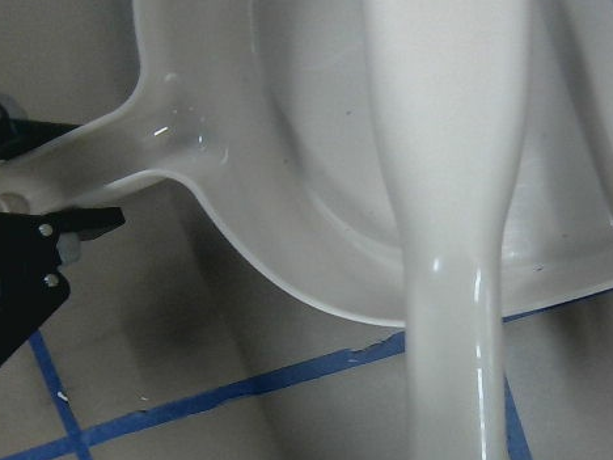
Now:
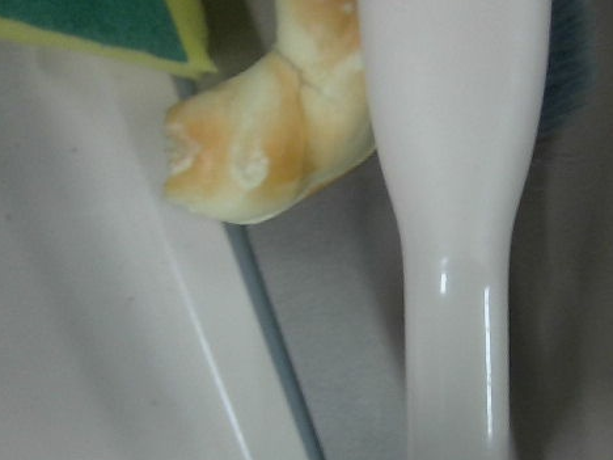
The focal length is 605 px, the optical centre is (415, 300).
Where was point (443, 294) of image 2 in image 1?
moved
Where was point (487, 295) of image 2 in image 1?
moved
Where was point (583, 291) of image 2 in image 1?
out of view
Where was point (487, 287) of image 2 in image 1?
moved
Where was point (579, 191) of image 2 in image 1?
out of view
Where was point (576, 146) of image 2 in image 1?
out of view
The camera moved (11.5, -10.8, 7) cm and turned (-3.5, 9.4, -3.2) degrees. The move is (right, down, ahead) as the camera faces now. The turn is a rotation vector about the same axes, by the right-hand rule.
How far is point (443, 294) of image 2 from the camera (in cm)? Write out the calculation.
Same point in image 1: it moved, so can't triangulate
Estimated depth ≈ 12.5 cm
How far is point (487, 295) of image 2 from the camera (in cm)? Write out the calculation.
Same point in image 1: it moved, so can't triangulate
Estimated depth ≈ 12.6 cm
